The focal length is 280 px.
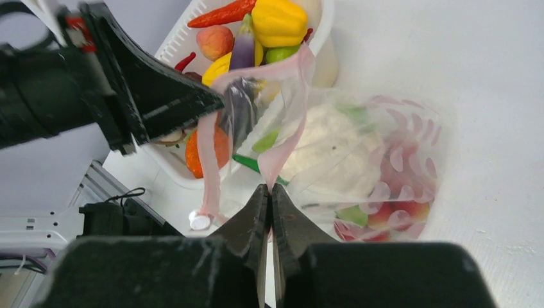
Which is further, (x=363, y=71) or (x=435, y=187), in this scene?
(x=363, y=71)

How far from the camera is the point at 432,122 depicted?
0.388 metres

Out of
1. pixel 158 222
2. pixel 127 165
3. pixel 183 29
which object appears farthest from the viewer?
pixel 127 165

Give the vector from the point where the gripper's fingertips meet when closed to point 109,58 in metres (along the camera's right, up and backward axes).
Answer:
(-0.102, 0.080, -0.028)

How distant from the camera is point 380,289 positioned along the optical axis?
0.094 ft

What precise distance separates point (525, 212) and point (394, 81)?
0.784ft

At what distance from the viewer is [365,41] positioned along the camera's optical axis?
47.0cm

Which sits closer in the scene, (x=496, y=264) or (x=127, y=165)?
(x=496, y=264)

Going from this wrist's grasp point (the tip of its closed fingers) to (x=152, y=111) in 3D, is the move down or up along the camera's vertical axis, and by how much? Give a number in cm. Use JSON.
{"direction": "up", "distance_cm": 5.2}

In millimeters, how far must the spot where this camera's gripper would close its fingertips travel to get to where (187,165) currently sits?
274

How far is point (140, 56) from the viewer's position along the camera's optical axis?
0.194 m

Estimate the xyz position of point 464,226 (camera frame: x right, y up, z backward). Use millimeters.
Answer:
(244, -91, -338)

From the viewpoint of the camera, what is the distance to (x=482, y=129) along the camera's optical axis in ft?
1.177

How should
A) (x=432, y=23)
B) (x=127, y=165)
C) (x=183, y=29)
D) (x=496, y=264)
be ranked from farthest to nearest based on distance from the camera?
(x=127, y=165), (x=183, y=29), (x=432, y=23), (x=496, y=264)

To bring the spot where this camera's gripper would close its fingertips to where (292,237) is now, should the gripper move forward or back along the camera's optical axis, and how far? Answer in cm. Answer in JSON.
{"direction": "back", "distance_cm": 7.1}

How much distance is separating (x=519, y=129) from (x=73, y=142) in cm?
89.9

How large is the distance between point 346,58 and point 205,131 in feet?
1.058

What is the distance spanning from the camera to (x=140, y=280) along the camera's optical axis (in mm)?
30

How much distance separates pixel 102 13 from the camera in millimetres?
168

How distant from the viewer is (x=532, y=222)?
311 mm

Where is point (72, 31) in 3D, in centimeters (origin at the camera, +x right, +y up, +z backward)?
(-11.5, 7.2, -16.0)

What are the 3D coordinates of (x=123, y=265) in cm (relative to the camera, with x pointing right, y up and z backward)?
(-1.6, -1.2, -3.1)

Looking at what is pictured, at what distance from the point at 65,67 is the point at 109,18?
4.5 cm

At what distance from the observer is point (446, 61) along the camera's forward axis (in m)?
0.403

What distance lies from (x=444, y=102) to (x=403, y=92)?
59 millimetres

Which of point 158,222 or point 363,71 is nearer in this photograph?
point 363,71

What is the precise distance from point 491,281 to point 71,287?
1.367ft
